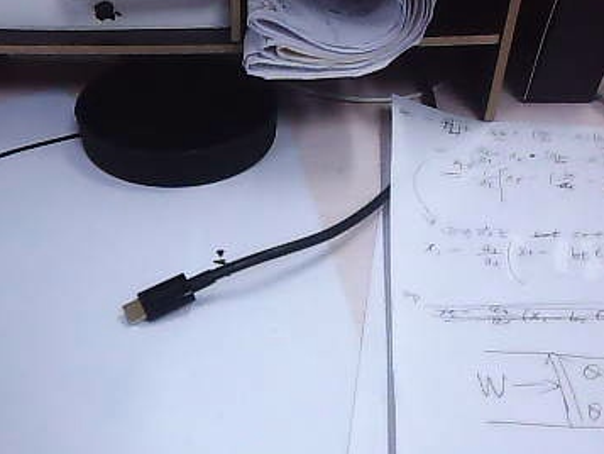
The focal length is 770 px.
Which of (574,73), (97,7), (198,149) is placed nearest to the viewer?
(198,149)

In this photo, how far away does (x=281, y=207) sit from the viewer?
1.116 feet

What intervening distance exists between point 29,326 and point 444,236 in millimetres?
170

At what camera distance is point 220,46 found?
0.372 metres

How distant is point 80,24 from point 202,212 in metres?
0.122

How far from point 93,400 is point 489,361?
13.6 centimetres

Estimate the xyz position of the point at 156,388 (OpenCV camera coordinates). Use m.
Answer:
(-0.049, 0.055, 0.256)

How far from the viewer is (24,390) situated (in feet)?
0.827

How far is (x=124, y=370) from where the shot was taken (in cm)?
26.2

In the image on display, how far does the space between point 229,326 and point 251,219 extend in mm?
65

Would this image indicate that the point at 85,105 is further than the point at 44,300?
Yes

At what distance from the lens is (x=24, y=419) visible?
0.796 feet

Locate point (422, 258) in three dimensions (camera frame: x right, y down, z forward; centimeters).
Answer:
(4.8, 1.3, 31.5)

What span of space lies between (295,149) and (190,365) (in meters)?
0.145

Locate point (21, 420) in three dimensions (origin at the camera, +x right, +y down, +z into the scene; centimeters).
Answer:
(-9.1, 6.3, 24.2)

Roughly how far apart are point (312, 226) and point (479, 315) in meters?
0.079

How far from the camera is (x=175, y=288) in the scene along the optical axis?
281 millimetres

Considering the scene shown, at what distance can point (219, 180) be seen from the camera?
35.3 centimetres

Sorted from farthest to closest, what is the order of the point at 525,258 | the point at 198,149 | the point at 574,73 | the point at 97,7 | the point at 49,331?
the point at 574,73, the point at 97,7, the point at 198,149, the point at 525,258, the point at 49,331

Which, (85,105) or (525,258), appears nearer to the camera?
(525,258)

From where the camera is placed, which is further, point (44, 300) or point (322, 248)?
point (322, 248)

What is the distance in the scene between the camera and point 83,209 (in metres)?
0.333

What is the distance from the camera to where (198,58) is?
408 mm
